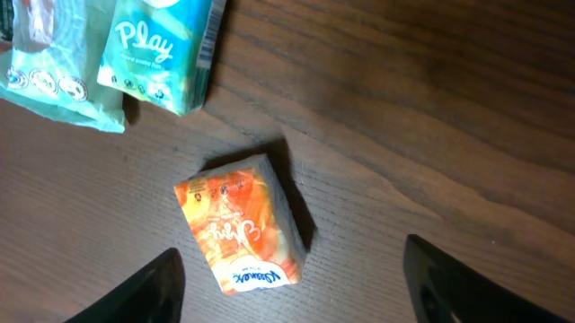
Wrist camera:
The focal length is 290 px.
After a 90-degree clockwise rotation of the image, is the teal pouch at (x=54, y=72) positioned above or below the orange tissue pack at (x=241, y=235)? above
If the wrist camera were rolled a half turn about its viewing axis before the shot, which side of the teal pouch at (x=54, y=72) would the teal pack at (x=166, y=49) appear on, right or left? left
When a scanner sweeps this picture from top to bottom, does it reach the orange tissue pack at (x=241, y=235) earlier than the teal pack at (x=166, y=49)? no
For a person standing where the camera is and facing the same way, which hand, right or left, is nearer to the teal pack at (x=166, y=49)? left
